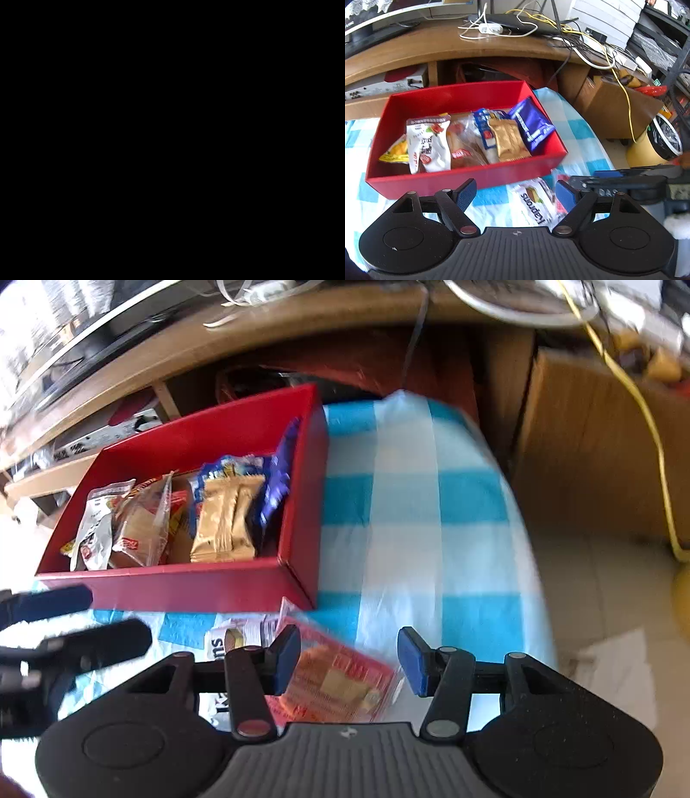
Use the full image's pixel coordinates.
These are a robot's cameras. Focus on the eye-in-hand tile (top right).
What is the depth value of the white packet seen at (537,200)? Answer in millimetres. About 227mm from the camera.
Based on this photo, what's the distance between the gold packet seen at (508,138) and the white pouch seen at (429,142)? Answer in millimetres. My estimate is 120mm.
Depth order question: does the blue-and-white packet seen at (485,129) come after the yellow packet seen at (395,151) going away from the camera? Yes
Tell me the distance from the camera to the gold packet seen at (508,138). Answer in millimetres. It's roughly 251mm from the lens.
If you measured from the camera, would the white pouch seen at (429,142) or the desk seen at (578,133) be closer? I'd say the white pouch.
Looking from the camera, how much further away is the purple packet seen at (532,125) than the spot at (476,159)? Answer in millimetres. Something like 60mm.
Tell me: the spot at (586,182) or the spot at (481,45), which is nearer the camera? The closer one is the spot at (586,182).
